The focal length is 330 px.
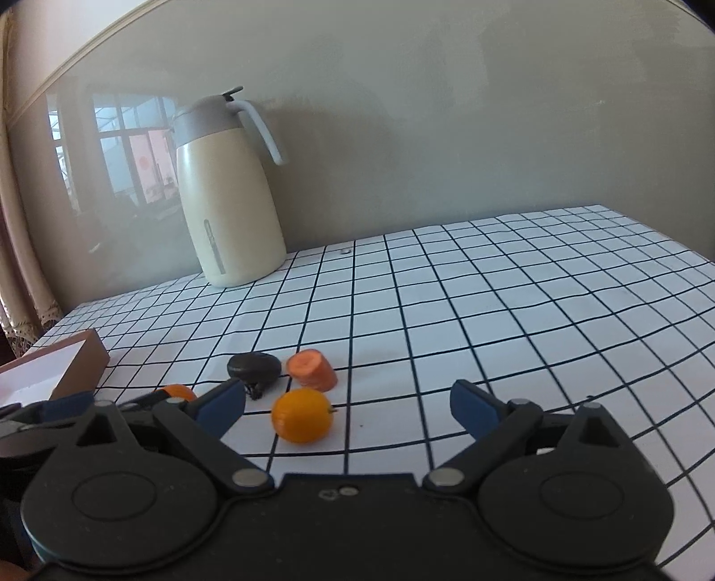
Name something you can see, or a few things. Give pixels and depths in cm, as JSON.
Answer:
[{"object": "small orange", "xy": [303, 414], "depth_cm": 17.9}]

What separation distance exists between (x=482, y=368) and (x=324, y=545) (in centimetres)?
19.8

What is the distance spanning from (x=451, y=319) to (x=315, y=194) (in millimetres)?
327

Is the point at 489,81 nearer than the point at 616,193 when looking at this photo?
Yes

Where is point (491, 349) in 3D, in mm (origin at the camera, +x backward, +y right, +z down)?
(-230, 104, 33)

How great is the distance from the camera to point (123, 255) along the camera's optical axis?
1.823 ft

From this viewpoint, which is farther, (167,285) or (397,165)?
(167,285)

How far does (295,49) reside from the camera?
39.8cm

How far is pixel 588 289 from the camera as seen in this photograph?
262 mm

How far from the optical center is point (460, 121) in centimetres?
44.3

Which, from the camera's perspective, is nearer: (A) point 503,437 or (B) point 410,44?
(A) point 503,437

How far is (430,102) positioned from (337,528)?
53.3cm

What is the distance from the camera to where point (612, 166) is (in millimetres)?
443

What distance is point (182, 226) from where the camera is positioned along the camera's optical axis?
531 millimetres

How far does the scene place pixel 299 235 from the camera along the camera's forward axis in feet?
1.754

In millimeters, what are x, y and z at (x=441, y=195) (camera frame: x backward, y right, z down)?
(-499, 144, -172)

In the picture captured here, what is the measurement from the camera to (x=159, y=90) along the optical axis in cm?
41.8

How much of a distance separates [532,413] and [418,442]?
108 millimetres
